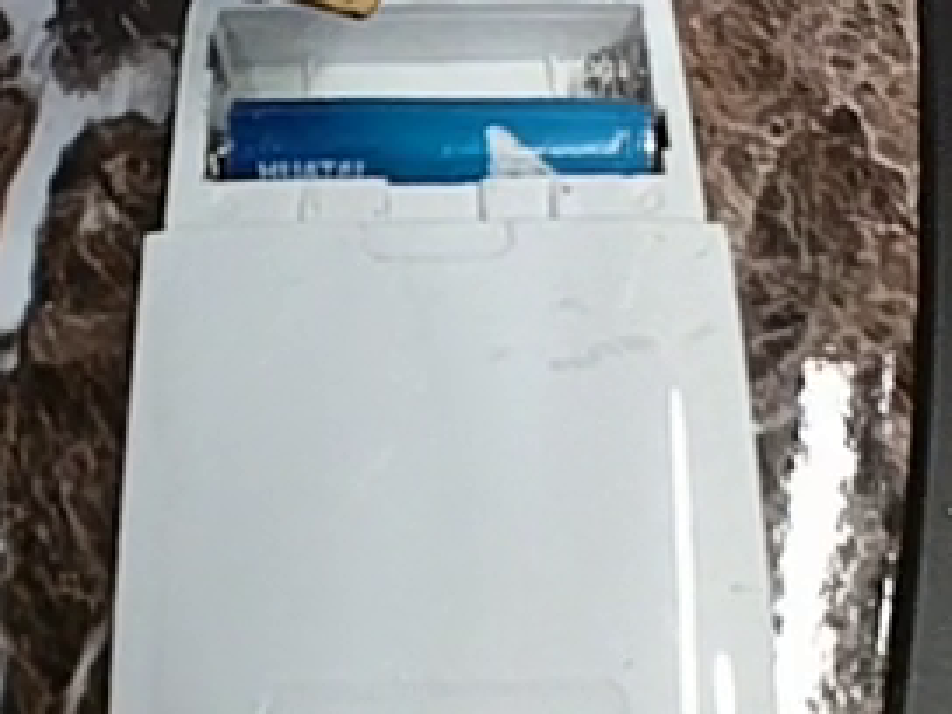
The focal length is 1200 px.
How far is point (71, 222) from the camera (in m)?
0.129
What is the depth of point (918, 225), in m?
0.126
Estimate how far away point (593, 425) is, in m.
0.100
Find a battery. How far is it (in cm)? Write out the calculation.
Pixel: (407, 141)
Opposite edges: (229, 141), (656, 141)
Size in the image = 656 - 229 = 427 px
Real size ≈ 4.2 cm
Distance = focal length × real size / size in the image = 1200 × 4.2 / 427 = 11.8 cm
